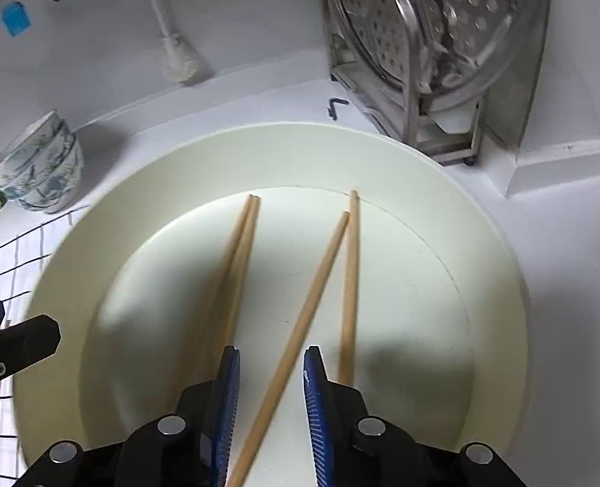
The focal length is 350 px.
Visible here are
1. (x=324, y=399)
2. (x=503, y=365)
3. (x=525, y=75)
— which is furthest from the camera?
(x=525, y=75)

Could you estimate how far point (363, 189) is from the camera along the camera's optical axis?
25.2cm

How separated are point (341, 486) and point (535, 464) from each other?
0.602 ft

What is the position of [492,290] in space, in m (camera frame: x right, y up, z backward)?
(0.104, -0.022, -0.168)

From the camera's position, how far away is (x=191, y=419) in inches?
3.03

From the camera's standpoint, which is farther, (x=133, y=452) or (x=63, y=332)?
(x=63, y=332)

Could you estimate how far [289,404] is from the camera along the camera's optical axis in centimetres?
18.0

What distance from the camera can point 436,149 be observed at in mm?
295

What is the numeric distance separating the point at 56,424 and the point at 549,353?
327 mm

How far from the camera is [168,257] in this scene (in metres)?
0.256

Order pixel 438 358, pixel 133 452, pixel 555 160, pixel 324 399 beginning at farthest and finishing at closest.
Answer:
1. pixel 555 160
2. pixel 438 358
3. pixel 324 399
4. pixel 133 452

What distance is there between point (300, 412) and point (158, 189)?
191 mm

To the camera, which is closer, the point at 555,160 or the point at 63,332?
the point at 63,332

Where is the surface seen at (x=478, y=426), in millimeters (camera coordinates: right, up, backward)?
(90, -87, -141)

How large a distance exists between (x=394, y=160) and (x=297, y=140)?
7.1 cm

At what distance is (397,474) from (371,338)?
0.460ft

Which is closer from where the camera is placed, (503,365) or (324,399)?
(324,399)

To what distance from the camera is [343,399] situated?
90 mm

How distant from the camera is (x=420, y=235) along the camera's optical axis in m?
0.232

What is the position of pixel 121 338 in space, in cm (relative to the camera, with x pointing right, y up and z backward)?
(-12.5, -6.5, -21.9)

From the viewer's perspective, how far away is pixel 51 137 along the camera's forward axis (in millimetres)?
307

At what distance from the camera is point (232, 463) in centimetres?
16.1

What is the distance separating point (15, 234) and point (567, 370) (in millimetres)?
610
